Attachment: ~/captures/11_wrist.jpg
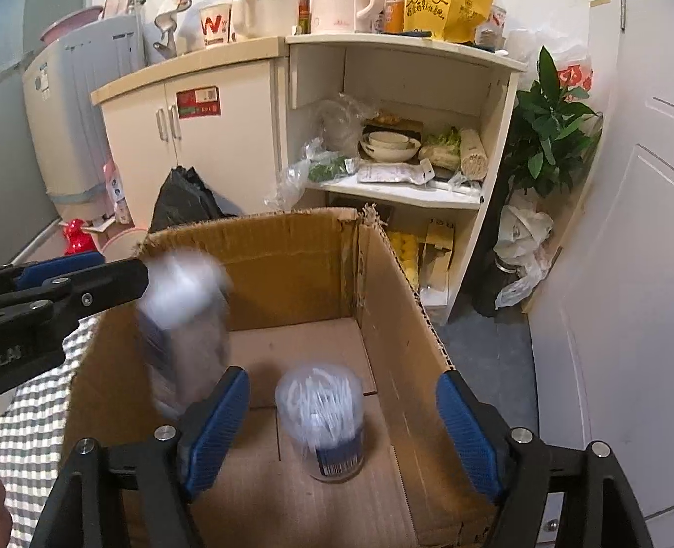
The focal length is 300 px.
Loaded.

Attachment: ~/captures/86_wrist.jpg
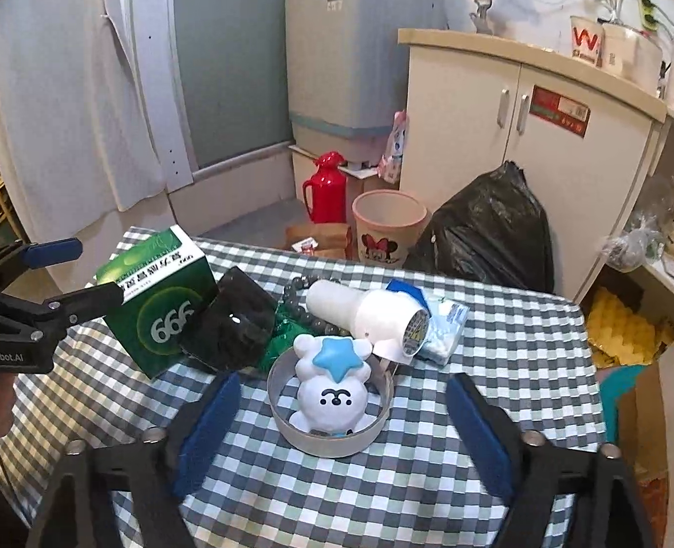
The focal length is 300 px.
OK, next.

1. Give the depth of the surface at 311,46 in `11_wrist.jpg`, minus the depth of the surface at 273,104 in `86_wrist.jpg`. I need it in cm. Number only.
-57.5
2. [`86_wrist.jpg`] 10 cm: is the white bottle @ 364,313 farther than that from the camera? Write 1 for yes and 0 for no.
1
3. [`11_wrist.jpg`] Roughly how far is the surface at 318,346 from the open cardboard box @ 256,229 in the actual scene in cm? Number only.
14.8
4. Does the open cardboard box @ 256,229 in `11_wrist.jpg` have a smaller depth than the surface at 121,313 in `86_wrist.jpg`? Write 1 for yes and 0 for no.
0
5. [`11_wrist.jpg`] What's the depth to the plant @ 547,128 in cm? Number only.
52.3
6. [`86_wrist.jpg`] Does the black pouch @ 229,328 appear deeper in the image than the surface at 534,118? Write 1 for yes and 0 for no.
0
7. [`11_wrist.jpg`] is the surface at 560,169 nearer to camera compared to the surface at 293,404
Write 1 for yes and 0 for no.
0
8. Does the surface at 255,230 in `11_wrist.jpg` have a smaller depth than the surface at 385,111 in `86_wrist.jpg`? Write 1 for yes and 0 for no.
1
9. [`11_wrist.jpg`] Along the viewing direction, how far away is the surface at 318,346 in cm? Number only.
33.6
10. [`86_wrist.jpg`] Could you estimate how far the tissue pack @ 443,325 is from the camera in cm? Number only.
22.7
